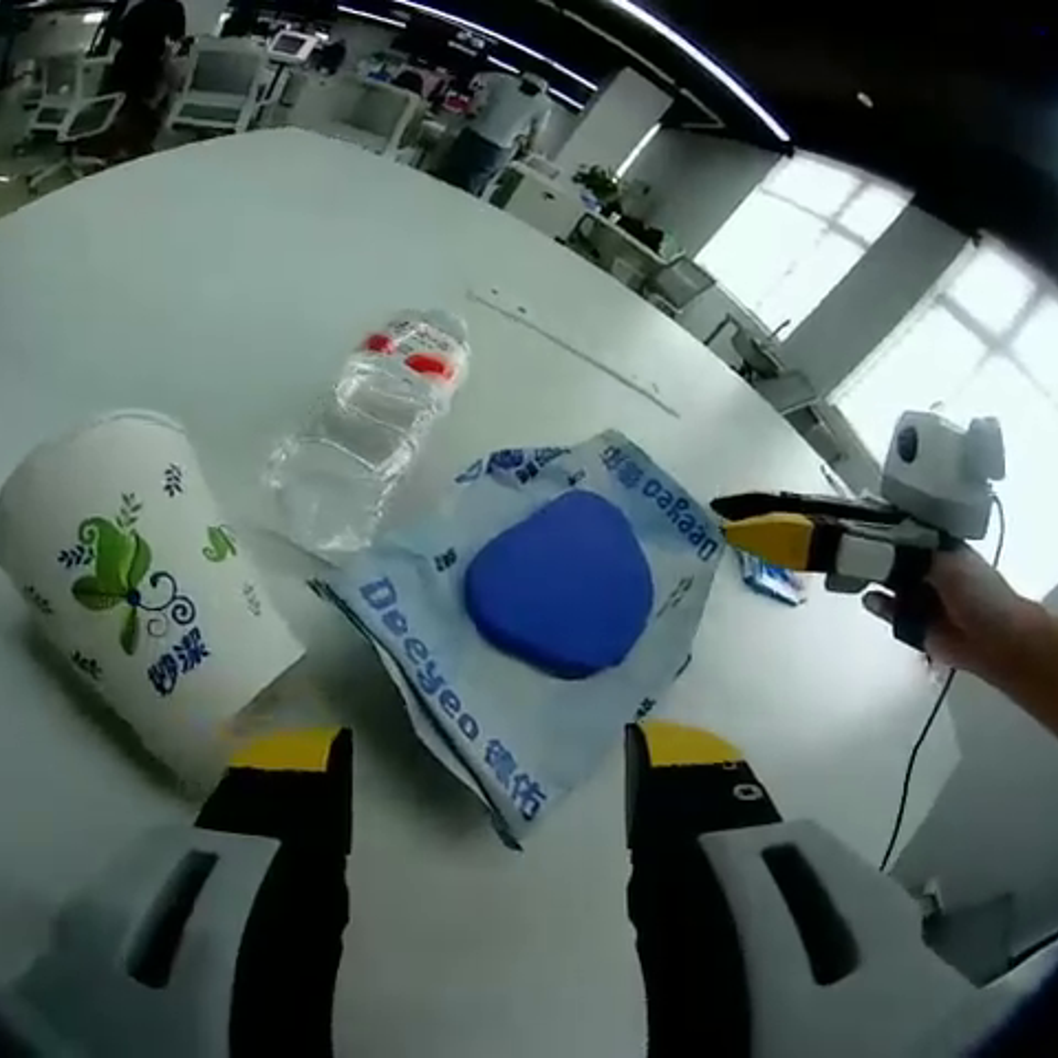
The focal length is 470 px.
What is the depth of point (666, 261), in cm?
290.1
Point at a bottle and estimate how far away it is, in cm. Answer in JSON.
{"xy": [340, 463], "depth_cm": 15.2}
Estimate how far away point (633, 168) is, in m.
4.652
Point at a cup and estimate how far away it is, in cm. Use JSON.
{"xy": [126, 560], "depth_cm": 8.0}
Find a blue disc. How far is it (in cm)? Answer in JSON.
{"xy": [560, 585], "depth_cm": 18.7}
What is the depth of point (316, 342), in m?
0.252
